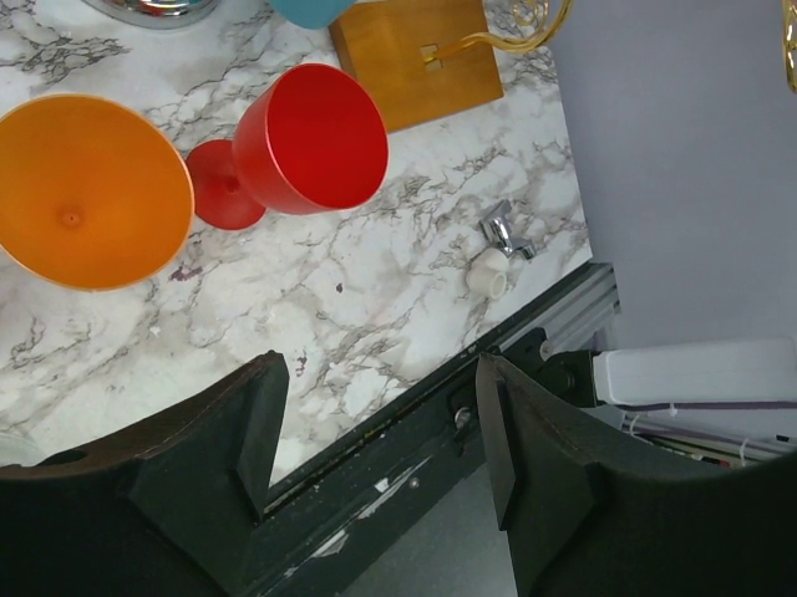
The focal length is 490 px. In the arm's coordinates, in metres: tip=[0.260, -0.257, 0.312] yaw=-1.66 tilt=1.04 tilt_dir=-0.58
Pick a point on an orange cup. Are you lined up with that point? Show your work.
Orange cup: at (97, 192)
Going straight down, the gripper lands at: (151, 325)
Gap right in the picture ≈ -0.047 m
Gap up in the picture ≈ 0.084 m
Picture right, in the arm's axes = (cos(yaw), sin(yaw)) = (cos(-1.66), sin(-1.66)) = (-0.089, -0.996)
Picture up, in the arm's axes = (-sin(yaw), cos(yaw)) = (0.996, -0.089)
Move = gap right × picture right + gap up × picture up = -0.047 × (-0.089, -0.996) + 0.084 × (0.996, -0.089) = (0.088, 0.039) m
Goal = tip + move = (0.260, -0.257) + (0.088, 0.039) = (0.348, -0.218) m
Length of the move = √(0.088² + 0.039²) = 0.096 m
Lined up (within 0.02 m)? 0.096 ≥ 0.02, so no
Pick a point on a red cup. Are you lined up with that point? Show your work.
Red cup: at (305, 152)
Going straight down, the gripper lands at: (151, 325)
Gap right in the picture ≈ 0.072 m
Gap up in the picture ≈ 0.121 m
Picture right, in the arm's axes = (cos(yaw), sin(yaw)) = (cos(-1.66), sin(-1.66)) = (-0.089, -0.996)
Picture up, in the arm's axes = (-sin(yaw), cos(yaw)) = (0.996, -0.089)
Move = gap right × picture right + gap up × picture up = 0.072 × (-0.089, -0.996) + 0.121 × (0.996, -0.089) = (0.114, -0.082) m
Goal = tip + move = (0.260, -0.257) + (0.114, -0.082) = (0.374, -0.339) m
Length of the move = √(0.114² + (-0.082)²) = 0.140 m
Lined up (within 0.02 m)? 0.140 ≥ 0.02, so no
